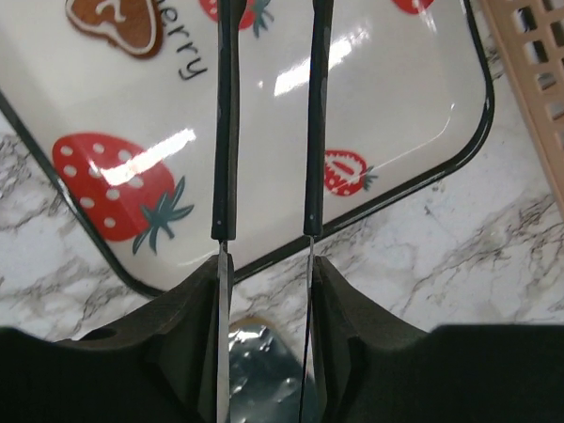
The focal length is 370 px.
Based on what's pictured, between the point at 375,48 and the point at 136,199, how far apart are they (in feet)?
0.580

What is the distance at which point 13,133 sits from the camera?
0.219m

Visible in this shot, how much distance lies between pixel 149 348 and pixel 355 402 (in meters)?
0.035

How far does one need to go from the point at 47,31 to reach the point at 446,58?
0.237 meters

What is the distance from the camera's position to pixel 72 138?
0.219 m

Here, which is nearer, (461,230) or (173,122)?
(173,122)

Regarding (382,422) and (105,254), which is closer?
(382,422)

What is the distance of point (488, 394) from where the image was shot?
0.029m

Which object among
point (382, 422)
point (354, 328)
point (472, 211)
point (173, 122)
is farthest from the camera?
point (472, 211)

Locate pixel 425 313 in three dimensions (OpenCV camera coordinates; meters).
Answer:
(0.113, 0.080, 0.287)

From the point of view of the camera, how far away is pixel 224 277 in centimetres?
12.8

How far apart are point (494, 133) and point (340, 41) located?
0.127 m

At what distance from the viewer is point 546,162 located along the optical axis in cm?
26.0

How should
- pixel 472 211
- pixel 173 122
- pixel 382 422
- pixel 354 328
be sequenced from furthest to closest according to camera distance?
1. pixel 472 211
2. pixel 173 122
3. pixel 354 328
4. pixel 382 422

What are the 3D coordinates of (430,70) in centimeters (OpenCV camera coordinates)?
(9.5, -9.0, 23.5)

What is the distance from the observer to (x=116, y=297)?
25.2 cm

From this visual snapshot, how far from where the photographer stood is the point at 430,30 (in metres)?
0.229

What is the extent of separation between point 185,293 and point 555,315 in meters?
0.334

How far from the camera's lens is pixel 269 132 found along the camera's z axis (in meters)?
0.234

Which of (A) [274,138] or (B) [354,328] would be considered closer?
(B) [354,328]

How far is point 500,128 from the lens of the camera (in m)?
0.256

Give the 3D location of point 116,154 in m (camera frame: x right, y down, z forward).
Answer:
(-0.101, -0.035, 0.225)

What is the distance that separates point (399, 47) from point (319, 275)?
0.178 metres
